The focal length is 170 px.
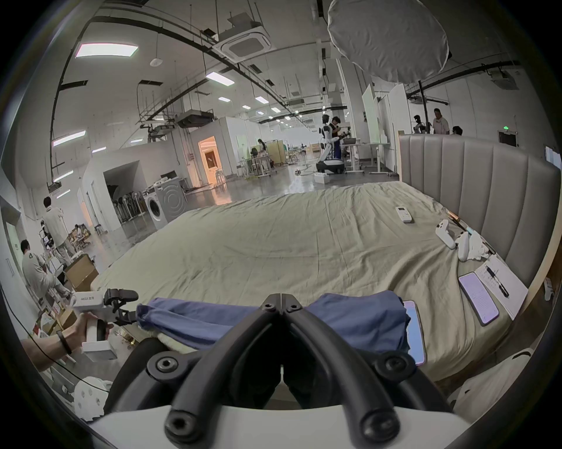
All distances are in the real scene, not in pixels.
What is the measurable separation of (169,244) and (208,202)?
357.6 cm

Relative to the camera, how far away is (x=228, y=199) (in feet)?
12.72

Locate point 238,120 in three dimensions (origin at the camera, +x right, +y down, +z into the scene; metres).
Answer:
(-2.004, -4.911, 6.690)

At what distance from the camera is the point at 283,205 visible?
100.3 cm

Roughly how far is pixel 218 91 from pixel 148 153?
4.19 metres

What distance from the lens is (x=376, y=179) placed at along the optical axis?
288.8 cm

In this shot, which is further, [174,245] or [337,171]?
[337,171]

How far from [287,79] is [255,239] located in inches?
335.03

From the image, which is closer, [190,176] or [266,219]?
[266,219]

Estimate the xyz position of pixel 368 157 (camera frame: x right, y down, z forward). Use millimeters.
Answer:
(2929, -2272, 4830)

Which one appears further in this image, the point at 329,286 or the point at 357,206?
the point at 357,206

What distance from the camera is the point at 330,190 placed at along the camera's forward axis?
1107 millimetres

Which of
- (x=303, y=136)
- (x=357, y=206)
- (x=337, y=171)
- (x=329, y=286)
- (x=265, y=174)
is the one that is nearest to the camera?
(x=329, y=286)

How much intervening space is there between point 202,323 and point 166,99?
896.2 cm

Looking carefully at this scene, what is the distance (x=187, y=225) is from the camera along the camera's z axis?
3.452 feet

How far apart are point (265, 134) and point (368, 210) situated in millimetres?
7537

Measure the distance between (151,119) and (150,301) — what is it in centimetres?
748.0

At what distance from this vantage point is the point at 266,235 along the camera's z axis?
69.2 centimetres

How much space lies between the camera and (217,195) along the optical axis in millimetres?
4633

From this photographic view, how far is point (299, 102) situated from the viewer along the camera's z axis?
20.493ft

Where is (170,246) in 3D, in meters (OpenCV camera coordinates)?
(-0.613, 0.123, 0.785)

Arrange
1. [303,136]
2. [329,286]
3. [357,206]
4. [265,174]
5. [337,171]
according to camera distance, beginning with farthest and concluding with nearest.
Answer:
[303,136] > [265,174] > [337,171] > [357,206] > [329,286]

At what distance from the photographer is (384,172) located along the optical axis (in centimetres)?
325.6
